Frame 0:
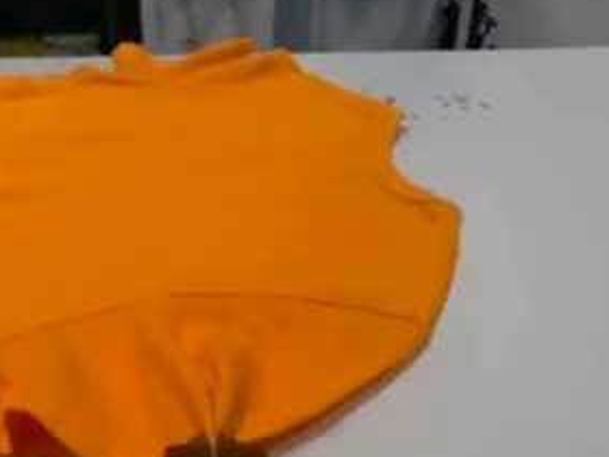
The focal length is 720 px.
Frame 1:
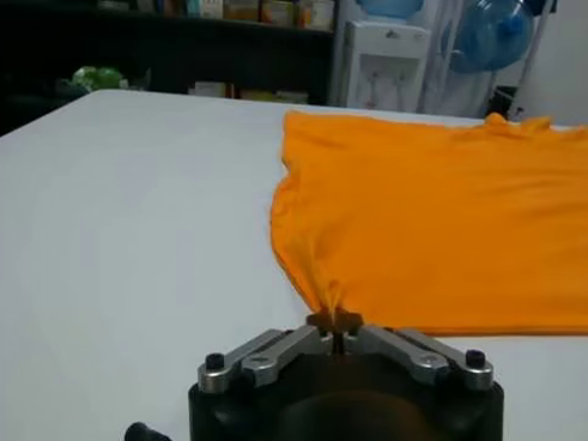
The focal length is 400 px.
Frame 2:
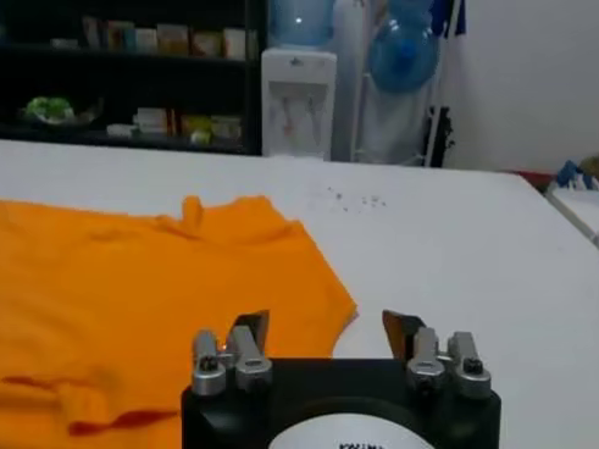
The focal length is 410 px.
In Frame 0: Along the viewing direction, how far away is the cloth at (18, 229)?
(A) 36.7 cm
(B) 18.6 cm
A
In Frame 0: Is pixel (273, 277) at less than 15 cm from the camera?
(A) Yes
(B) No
B
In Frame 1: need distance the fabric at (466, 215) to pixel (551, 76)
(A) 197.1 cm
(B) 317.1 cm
A
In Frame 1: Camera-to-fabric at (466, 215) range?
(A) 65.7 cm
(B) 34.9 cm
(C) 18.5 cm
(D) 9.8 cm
B
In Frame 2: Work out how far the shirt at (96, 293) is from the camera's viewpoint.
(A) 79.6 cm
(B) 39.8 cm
B
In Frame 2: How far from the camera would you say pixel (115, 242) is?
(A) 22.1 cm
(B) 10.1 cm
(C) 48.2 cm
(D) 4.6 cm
C
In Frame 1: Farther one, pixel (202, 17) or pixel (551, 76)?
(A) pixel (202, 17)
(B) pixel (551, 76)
B
